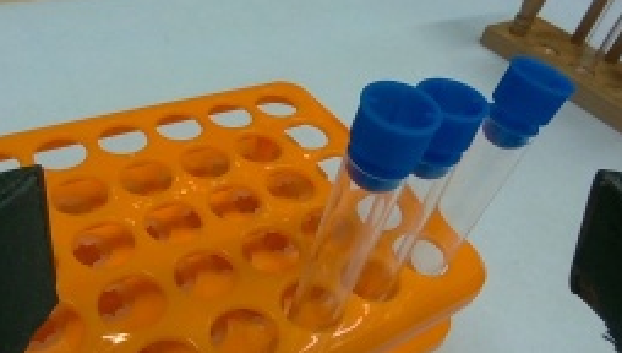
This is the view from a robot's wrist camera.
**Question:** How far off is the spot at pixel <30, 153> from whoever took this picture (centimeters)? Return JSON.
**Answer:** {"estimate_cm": 17.4}

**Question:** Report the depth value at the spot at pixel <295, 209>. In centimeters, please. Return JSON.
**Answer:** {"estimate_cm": 18.1}

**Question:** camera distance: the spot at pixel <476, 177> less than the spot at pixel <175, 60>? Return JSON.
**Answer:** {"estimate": true}

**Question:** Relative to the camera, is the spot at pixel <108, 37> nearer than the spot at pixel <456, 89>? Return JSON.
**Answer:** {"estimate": false}

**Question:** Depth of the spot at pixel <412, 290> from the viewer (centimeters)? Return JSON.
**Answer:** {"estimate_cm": 16.6}

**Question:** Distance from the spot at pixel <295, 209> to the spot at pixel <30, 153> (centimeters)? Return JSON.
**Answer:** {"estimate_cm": 9.3}

